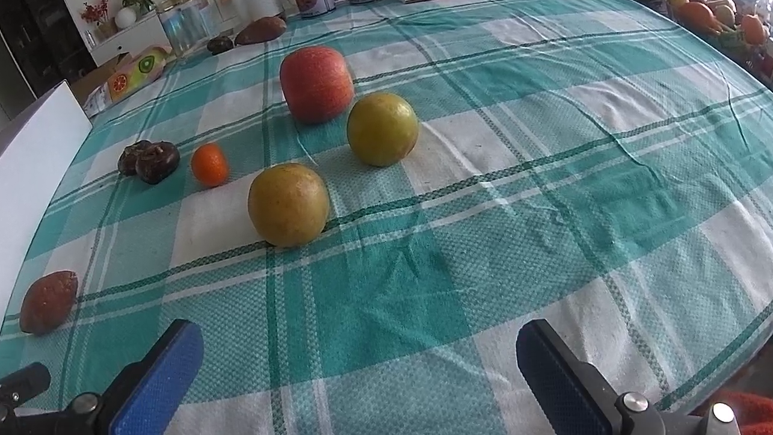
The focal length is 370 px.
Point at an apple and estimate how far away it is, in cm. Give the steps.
Pixel: (314, 74)
Edge pixels: (283, 94), (349, 73)
Size in pixels = sqrt((349 - 283)**2 + (94 - 73)**2) = 69 px
Real size ~ 5.6 cm
Distance from the camera = focal length * real size / size in pixels = 370 * 5.6 / 69 = 30.0 cm
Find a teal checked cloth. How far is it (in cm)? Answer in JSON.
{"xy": [598, 177], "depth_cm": 20.9}
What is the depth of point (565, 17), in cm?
39.4
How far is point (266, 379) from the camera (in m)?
0.17
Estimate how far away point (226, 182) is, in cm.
28.9
